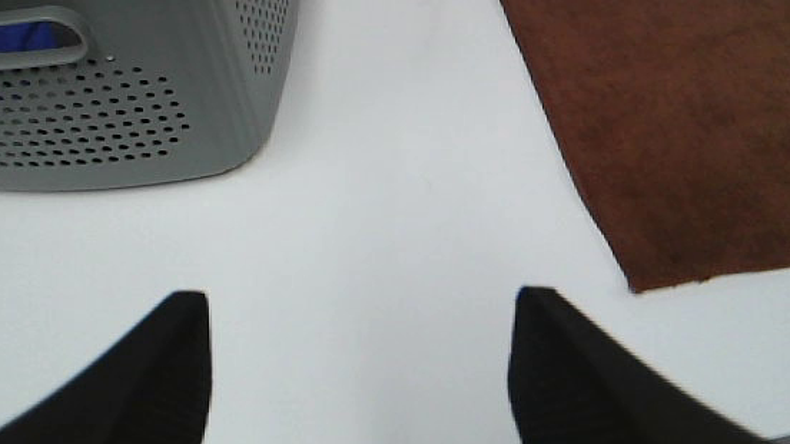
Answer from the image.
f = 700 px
- The basket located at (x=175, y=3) - right of the hand or not?
- No.
- Which one, up or down in the camera frame, makes the tool point straight at the basket?
- That's a move up.
- Project the fingertip-to-basket vector onto the approach axis: how long is it?
- That'd be 26.3 centimeters.
